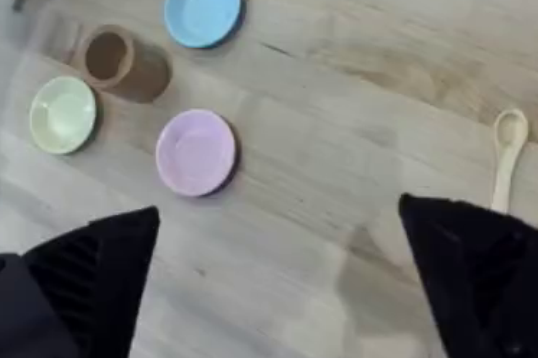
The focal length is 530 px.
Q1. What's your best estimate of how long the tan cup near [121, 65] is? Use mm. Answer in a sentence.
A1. The overall length of the tan cup near [121, 65] works out to 82 mm.

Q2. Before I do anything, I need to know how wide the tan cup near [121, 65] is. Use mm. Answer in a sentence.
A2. Width-wise, the tan cup near [121, 65] comes in at 54 mm.

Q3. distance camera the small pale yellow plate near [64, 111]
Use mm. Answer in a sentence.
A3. The z-distance from the camera to the small pale yellow plate near [64, 111] is 536 mm.

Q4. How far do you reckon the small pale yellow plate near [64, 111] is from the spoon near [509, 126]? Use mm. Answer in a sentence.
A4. The actual distance between the small pale yellow plate near [64, 111] and the spoon near [509, 126] is close to 416 mm.

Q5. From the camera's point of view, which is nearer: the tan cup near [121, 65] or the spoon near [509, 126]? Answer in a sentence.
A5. Weighing the tan cup near [121, 65] against the spoon near [509, 126] for camera distance, the nearer is the spoon.

